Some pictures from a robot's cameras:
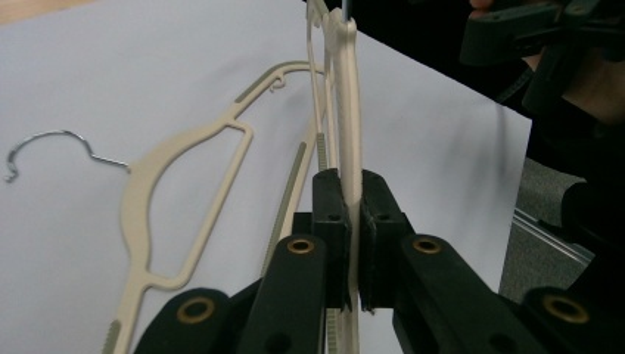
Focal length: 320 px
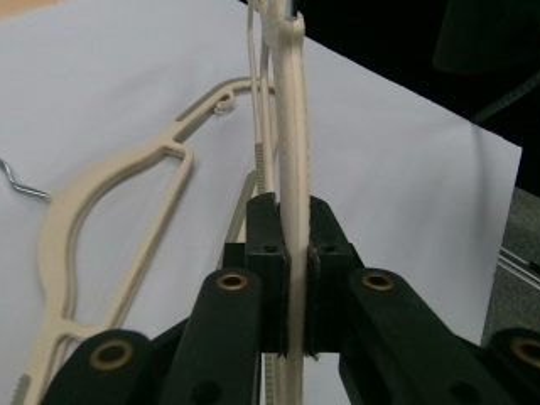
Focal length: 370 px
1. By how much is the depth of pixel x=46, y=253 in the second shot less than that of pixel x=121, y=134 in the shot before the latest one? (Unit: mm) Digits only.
45
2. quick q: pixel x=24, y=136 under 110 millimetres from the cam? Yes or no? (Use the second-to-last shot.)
No
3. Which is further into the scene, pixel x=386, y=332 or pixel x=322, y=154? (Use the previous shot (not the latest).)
pixel x=322, y=154
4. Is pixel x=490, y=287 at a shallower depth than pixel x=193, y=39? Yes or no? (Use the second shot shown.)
Yes
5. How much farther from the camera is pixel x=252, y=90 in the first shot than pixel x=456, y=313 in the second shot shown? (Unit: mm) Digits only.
59
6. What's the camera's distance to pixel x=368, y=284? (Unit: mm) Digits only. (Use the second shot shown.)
74
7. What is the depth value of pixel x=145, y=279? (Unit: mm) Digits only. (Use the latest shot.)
222
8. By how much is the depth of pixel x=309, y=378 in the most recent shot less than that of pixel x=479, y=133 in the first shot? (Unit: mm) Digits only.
161
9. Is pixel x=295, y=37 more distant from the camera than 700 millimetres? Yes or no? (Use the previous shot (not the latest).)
No
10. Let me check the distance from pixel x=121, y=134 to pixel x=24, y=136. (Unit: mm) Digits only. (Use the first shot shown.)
64
